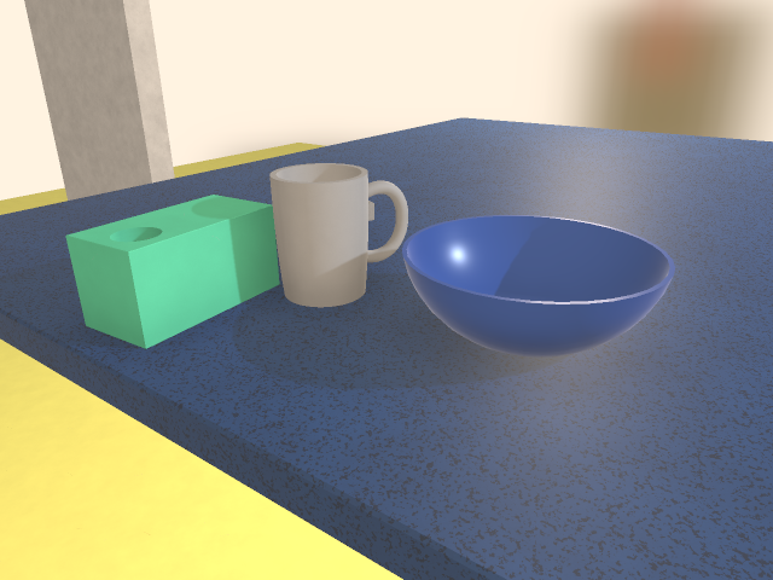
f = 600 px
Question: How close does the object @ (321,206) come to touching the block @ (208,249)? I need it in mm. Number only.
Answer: 5

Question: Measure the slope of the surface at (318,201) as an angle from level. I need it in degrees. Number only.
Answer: 90

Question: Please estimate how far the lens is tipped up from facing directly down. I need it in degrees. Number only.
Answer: 67

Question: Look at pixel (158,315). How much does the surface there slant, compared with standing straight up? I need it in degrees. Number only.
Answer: 0

